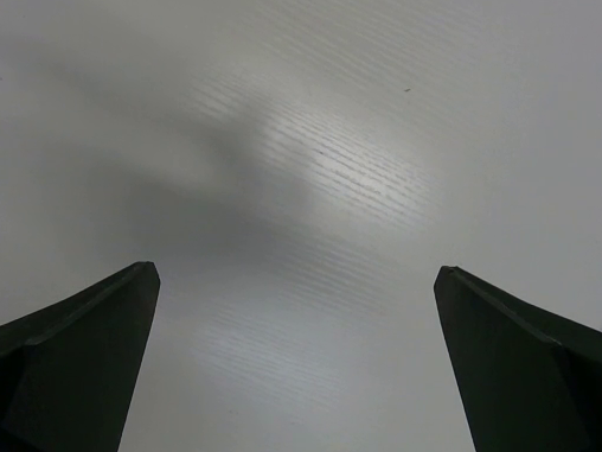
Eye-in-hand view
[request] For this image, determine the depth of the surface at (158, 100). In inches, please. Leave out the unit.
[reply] 10.2
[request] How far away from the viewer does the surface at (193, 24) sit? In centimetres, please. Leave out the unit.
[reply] 25.3
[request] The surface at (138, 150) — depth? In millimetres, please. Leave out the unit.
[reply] 263
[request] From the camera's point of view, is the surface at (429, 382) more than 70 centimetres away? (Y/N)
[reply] N
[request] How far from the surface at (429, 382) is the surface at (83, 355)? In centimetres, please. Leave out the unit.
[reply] 26.6
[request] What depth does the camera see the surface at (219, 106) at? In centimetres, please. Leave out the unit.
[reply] 26.4
